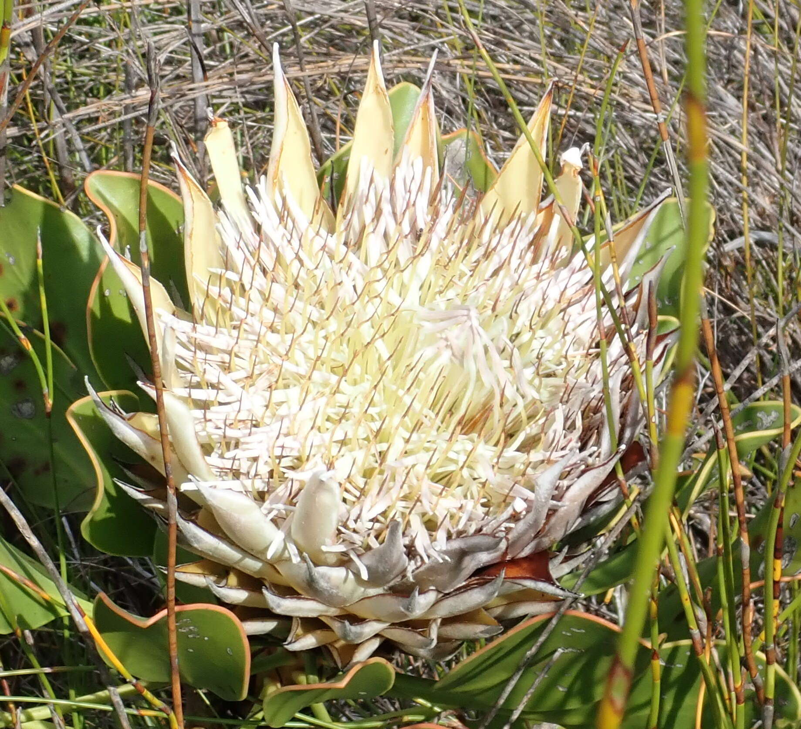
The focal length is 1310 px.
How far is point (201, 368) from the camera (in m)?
0.359
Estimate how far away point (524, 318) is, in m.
0.374
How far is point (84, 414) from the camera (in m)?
0.354
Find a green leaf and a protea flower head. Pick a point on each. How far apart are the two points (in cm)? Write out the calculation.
Green leaf: pixel (109, 289), depth ≈ 39.2 cm
Protea flower head: pixel (383, 385), depth ≈ 35.7 cm
Gap in the image plane ≈ 8.7 cm
Depth gap = 39.2 - 35.7 = 3.5 cm
Straight-line distance = sqrt(gap in the image plane^2 + depth gap^2) = sqrt(8.7^2 + 3.5^2) = 9.4 cm
